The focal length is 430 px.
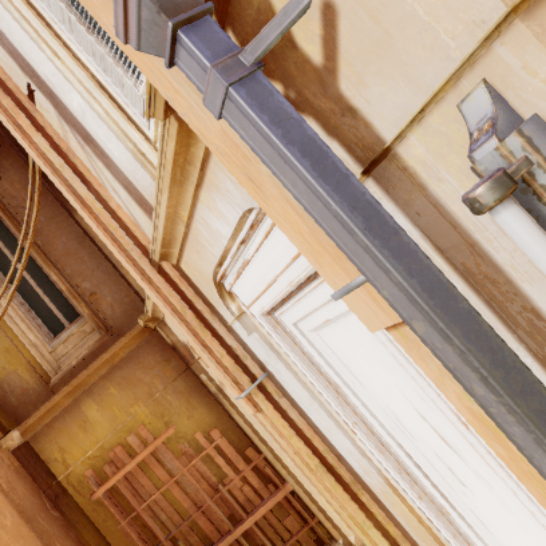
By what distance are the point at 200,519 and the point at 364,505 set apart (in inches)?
122

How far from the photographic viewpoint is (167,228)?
3196 millimetres

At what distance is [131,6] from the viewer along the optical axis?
1202mm

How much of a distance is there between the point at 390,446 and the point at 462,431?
2.92 feet

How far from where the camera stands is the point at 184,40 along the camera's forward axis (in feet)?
3.94

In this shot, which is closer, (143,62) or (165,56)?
(165,56)

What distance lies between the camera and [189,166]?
8.10 feet

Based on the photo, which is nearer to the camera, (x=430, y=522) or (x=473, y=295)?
(x=473, y=295)

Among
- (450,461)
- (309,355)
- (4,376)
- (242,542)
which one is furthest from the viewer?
(4,376)

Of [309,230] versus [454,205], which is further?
[309,230]

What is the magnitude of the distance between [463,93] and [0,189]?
7.13 meters

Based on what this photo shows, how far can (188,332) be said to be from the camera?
12.1 ft

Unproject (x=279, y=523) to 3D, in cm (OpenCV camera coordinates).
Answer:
(7, 352, 577)

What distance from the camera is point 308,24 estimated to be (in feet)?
4.30

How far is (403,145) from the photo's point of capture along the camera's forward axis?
132cm

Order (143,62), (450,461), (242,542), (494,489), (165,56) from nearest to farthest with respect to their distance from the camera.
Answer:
(165,56)
(143,62)
(494,489)
(450,461)
(242,542)

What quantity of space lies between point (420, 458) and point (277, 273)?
1.76m

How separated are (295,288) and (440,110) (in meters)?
1.71

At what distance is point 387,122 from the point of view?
1.31 meters

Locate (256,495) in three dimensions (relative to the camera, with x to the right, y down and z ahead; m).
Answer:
(-0.25, 3.14, 5.81)

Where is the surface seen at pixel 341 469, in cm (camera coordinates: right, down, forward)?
(59, 172, 368)

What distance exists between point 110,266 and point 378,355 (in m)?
4.82

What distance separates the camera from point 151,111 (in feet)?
6.49
